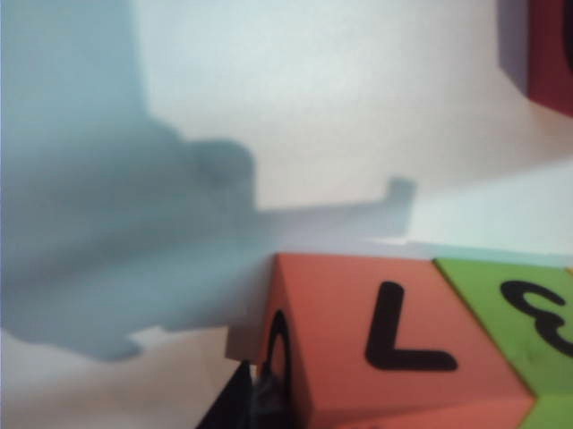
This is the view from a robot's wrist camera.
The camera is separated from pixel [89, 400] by 5.7 inches.
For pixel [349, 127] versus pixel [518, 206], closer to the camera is pixel [349, 127].
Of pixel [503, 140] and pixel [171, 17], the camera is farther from pixel [503, 140].
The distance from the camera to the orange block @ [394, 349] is 3.5 inches.
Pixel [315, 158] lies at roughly 4.4 inches from the camera.
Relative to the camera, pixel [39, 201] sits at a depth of 4.2 inches.
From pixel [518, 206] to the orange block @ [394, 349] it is 2.8 inches.
